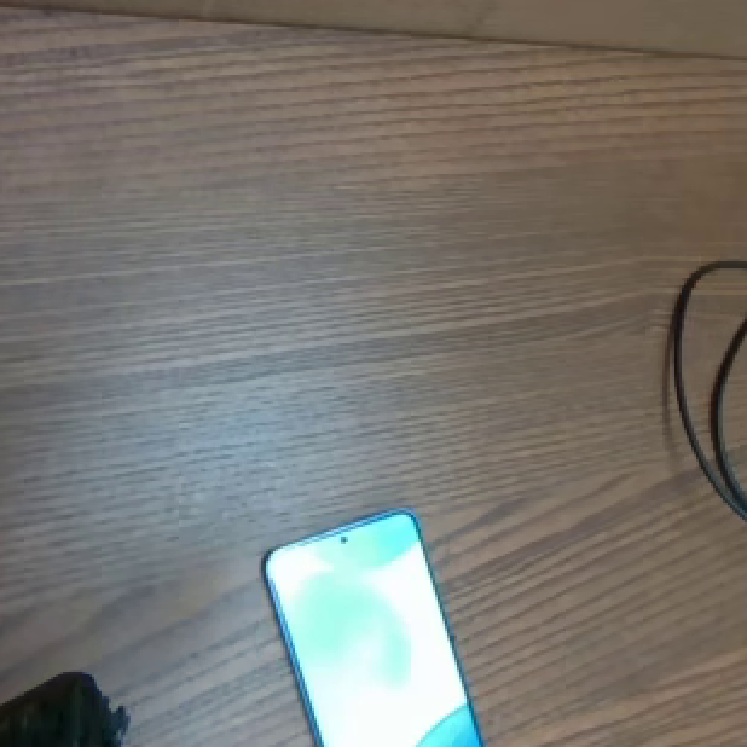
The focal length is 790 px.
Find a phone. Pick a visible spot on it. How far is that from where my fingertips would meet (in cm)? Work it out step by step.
Where the fingertips would meet: at (482, 714), depth ≈ 9.5 cm
Phone: at (351, 581), depth ≈ 36.7 cm
Ahead = object depth - fingertip depth = 36.7 - 9.5 = 27.2 cm
Right of the fingertips ≈ -6.4 cm
Down from the fingertips ≈ 3.4 cm
Distance = √(ahead² + right² + down²) = √(27.2² + (-6.4)² + 3.4²) = 28.1 cm
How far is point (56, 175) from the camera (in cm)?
33.8
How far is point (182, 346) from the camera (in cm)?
35.4
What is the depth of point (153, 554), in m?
0.34
